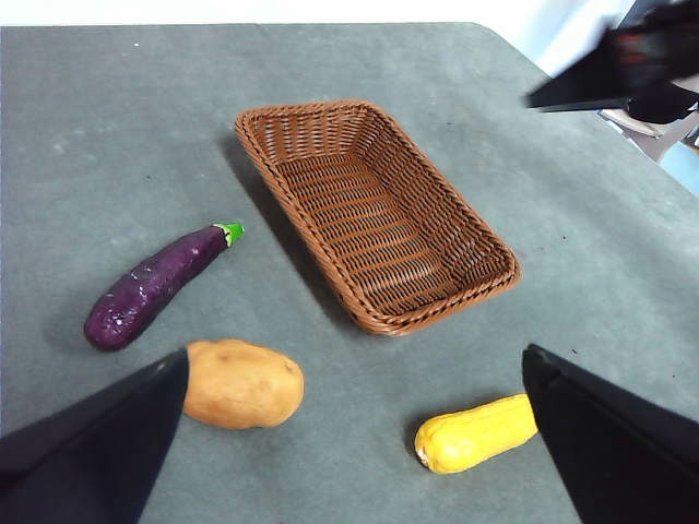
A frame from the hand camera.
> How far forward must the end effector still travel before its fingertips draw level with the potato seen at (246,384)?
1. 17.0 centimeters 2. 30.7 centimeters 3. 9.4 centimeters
1
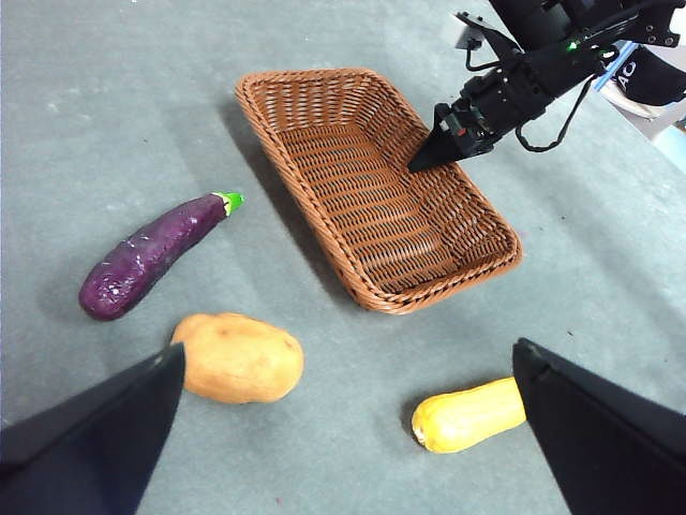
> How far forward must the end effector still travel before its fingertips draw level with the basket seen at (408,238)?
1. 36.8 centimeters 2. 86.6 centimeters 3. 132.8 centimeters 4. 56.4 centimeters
1
